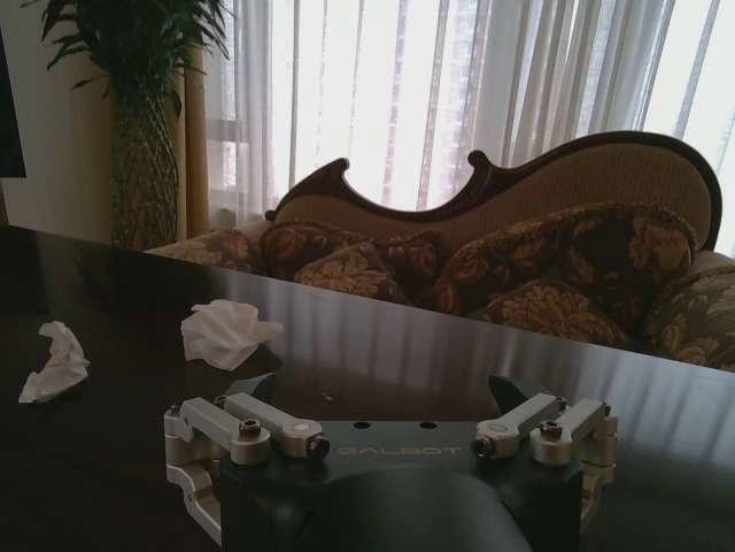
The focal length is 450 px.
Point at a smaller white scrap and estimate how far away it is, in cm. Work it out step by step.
Pixel: (51, 362)
Endpoints: (49, 401), (70, 329)
Apparent size = sqrt((70 - 49)**2 + (401 - 329)**2) = 75 px
Real size ~ 6.2 cm
Distance from the camera = focal length * real size / apparent size = 450 * 6.2 / 75 = 37.2 cm
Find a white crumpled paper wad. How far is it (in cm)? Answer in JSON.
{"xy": [229, 334], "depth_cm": 42.4}
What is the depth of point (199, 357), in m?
0.418
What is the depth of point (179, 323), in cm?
48.7
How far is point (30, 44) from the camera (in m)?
2.240
